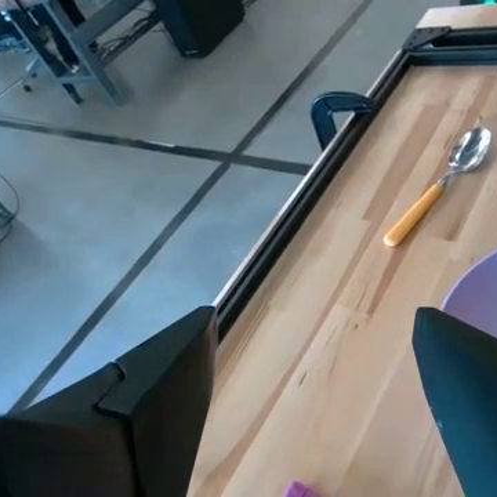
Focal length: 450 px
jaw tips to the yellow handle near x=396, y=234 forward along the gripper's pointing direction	0.377 meters
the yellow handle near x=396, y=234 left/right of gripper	right
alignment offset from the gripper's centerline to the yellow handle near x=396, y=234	0.112 meters right, 0.095 meters down
